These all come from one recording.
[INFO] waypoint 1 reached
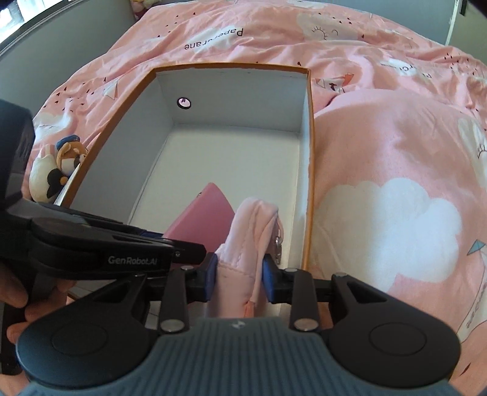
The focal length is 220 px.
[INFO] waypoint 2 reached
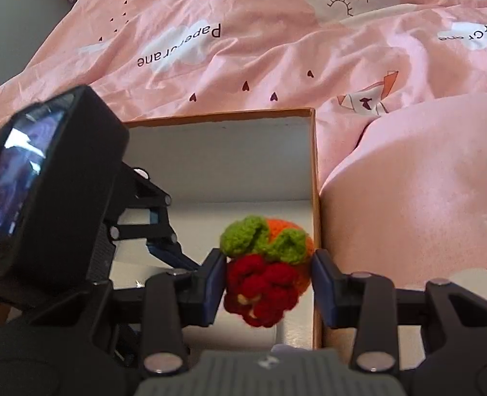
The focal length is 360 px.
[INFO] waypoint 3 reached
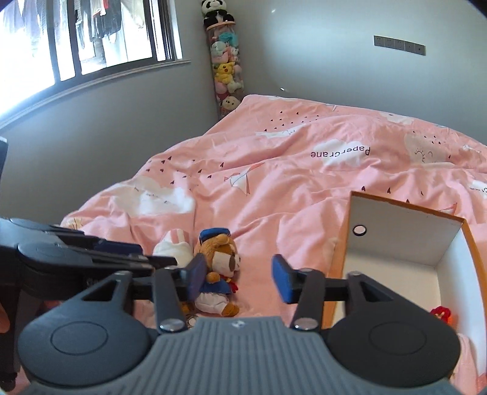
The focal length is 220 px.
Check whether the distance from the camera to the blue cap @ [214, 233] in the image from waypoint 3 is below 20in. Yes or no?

Yes

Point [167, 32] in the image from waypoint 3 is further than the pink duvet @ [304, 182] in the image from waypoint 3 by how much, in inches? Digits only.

35.7

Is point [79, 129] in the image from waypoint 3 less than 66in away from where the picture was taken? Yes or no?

Yes

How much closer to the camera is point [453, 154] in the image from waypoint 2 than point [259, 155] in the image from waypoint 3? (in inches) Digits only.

15.5

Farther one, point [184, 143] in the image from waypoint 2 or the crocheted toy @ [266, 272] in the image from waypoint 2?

point [184, 143] in the image from waypoint 2

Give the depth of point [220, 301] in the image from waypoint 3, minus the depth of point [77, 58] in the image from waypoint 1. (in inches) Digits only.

-30.9

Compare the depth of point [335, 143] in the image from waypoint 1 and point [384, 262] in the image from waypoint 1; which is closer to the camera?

point [384, 262] in the image from waypoint 1

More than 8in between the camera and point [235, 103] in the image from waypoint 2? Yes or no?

Yes

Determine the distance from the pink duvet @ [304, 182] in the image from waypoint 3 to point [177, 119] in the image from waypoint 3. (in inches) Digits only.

58.8

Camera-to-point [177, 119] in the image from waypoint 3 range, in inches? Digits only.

66.9

